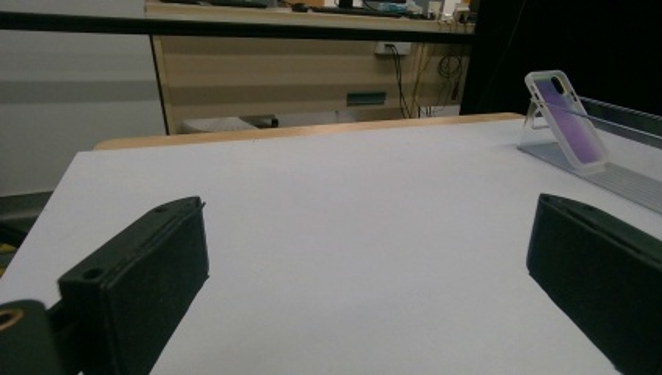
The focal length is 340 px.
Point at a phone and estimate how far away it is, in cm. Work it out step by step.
Position in the image: (555, 97)
Edges: (540, 70), (594, 170)
Size in the image = sqrt((594 - 540)^2 + (170 - 70)^2) = 114 px
Physical size ≈ 15.7 cm
Distance from the camera = focal length * physical size / size in the image = 340 * 15.7 / 114 = 46.8 cm
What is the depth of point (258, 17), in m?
1.281
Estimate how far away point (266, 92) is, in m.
1.458
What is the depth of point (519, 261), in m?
0.265
